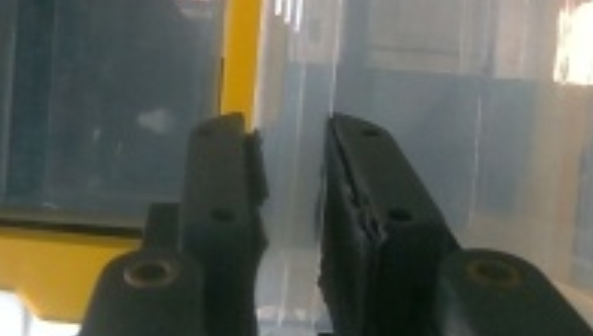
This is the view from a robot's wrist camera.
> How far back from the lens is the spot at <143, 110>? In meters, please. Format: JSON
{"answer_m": 0.211}
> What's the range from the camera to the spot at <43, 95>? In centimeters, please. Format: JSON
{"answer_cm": 20.6}
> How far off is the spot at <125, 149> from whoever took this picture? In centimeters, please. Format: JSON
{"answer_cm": 21.0}
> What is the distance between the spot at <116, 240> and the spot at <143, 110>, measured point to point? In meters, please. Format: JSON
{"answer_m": 0.043}
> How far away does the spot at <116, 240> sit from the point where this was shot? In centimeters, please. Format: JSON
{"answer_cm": 20.0}
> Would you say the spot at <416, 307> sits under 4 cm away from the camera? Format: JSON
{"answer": false}
